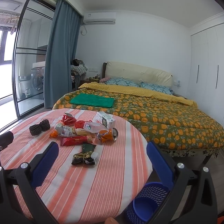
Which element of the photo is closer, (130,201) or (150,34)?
(130,201)

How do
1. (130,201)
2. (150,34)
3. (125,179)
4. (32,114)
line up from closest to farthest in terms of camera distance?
(130,201)
(125,179)
(32,114)
(150,34)

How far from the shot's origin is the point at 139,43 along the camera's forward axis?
2.18 m

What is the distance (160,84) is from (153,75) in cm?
27.5

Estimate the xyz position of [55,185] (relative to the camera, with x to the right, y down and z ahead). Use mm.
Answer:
(-145, 197, 202)

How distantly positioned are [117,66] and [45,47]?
2021 mm

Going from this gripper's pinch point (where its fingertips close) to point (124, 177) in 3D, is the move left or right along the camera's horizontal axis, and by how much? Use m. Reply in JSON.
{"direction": "right", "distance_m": 0.054}

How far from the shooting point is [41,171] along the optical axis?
6.3 centimetres

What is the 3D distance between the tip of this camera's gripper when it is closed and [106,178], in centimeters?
20.5

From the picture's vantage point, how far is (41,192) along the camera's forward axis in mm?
166

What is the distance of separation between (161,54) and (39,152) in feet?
9.56

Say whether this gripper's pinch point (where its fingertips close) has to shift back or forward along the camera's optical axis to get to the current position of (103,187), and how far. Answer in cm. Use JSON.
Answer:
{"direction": "forward", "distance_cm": 10.5}

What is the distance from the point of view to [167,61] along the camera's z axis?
222.2 cm

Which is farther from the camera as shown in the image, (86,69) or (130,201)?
(86,69)

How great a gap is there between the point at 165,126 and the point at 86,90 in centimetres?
93.7

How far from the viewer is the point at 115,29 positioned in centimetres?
213.4

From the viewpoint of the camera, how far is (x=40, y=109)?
169.8cm

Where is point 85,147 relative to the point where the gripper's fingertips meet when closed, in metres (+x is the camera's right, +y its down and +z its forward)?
(-0.082, 0.088, 0.228)

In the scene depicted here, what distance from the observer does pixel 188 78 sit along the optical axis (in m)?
2.26

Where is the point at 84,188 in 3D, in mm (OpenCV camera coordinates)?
(-68, 202, 217)

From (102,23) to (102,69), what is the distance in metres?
1.36

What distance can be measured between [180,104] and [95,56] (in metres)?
2.26

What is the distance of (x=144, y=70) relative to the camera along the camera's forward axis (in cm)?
229.1

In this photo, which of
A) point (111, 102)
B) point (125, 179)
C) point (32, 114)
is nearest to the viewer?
point (125, 179)

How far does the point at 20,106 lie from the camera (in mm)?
1467

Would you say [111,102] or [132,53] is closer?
[111,102]

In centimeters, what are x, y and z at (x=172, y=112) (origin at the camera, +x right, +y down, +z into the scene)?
(58.3, 0.6, 89.5)
